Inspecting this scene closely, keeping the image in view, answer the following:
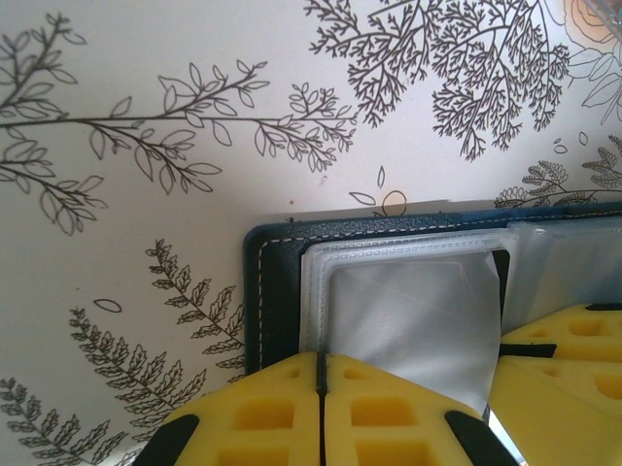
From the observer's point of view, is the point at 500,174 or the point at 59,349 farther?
the point at 500,174

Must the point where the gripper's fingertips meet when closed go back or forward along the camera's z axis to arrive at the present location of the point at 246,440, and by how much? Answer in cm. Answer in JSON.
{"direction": "back", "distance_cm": 3.7}

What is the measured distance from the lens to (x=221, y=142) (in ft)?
0.244

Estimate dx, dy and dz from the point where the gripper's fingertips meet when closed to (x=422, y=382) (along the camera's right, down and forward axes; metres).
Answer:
(0.028, 0.007, 0.012)

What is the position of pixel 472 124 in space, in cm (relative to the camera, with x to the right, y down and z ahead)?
(4.1, -2.9, 9.9)

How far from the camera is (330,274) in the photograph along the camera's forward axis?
0.089m

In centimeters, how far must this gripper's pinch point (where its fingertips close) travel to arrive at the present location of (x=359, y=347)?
1.1

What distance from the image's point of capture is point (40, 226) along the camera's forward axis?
66 millimetres

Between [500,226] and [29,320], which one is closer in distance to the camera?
[29,320]

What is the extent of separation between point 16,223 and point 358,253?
2.64 inches

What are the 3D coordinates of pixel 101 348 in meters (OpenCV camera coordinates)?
(-0.043, 0.023, 0.076)

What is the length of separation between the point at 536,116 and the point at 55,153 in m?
0.118

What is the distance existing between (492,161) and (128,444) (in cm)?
11.6

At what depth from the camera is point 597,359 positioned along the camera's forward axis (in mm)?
102

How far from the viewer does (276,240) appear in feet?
0.274

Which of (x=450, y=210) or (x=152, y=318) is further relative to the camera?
(x=450, y=210)

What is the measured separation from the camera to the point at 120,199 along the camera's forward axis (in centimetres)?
7.0

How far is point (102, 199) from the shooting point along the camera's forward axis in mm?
69

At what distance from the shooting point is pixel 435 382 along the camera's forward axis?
10.7 cm

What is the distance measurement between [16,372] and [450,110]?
11.0 cm

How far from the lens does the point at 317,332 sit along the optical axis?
0.091 meters

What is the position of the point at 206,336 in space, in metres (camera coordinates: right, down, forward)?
(-0.024, 0.023, 0.085)

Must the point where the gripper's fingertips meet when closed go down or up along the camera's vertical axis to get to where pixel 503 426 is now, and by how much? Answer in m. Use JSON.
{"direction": "down", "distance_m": 0.020}

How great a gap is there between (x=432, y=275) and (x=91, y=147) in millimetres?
83
